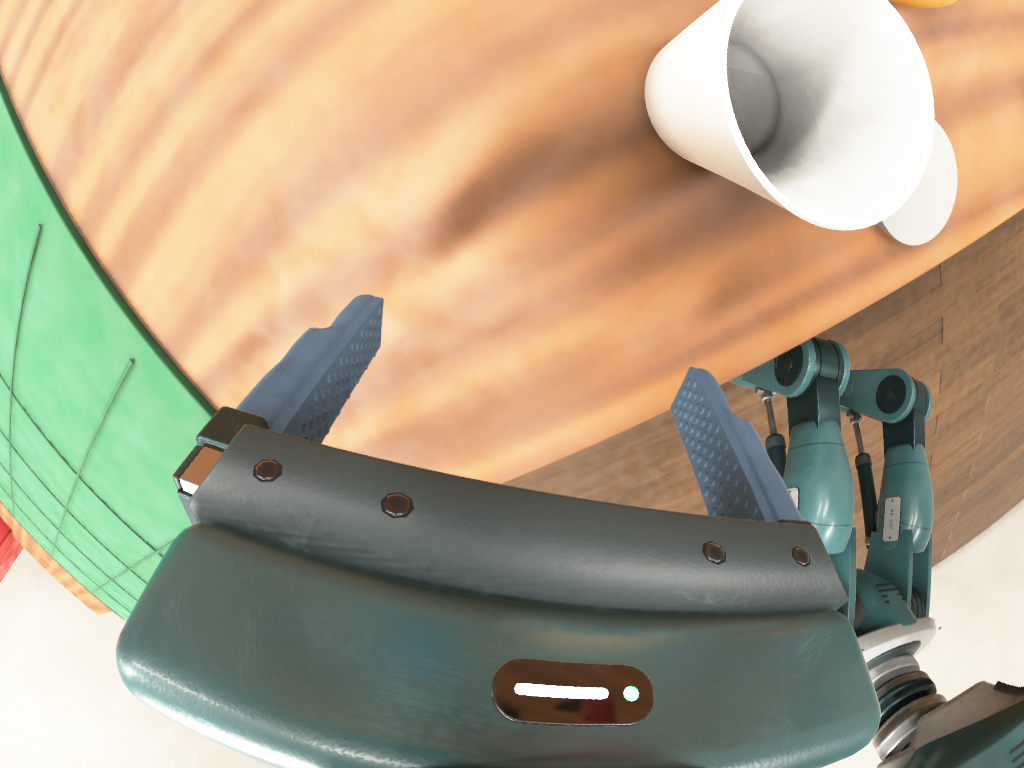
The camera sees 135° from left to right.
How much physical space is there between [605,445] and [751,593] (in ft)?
4.073

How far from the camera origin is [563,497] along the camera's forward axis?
6.7 centimetres

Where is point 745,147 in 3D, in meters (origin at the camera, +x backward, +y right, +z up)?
(-0.074, 0.050, 0.050)

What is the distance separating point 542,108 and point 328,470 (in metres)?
0.154

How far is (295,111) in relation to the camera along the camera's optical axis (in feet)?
0.483

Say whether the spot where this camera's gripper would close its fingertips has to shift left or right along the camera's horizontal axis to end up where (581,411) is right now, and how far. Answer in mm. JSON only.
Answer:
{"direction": "right", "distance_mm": 28}

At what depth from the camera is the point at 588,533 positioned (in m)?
0.062

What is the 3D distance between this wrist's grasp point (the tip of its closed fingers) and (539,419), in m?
0.083

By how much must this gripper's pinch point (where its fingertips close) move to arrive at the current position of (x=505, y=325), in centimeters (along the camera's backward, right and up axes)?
(-4.9, -1.2, 1.7)

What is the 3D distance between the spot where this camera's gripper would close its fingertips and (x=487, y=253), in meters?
0.059

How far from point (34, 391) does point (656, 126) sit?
0.551 metres

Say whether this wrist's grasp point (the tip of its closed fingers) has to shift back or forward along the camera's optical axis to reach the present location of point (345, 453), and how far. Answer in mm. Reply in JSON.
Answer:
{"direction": "back", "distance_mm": 88}

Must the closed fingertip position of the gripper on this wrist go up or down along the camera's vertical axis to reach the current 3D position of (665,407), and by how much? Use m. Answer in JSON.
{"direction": "down", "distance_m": 0.023}

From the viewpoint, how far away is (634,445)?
1.260 m

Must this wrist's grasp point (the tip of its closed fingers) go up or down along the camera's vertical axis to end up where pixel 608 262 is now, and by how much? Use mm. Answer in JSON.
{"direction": "up", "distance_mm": 43}

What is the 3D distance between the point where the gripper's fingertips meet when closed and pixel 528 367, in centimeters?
6.1

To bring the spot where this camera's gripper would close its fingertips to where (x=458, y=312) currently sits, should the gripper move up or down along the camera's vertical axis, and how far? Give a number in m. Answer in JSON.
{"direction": "up", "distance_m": 0.023}

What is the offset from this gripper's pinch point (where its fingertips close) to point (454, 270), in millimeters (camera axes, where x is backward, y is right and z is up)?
(-35, -34, 40)

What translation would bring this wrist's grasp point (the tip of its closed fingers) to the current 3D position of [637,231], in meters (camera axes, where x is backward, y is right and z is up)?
(-0.021, 0.045, 0.055)

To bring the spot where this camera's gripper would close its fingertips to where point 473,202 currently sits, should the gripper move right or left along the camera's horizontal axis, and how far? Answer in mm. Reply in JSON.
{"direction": "left", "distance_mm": 25}
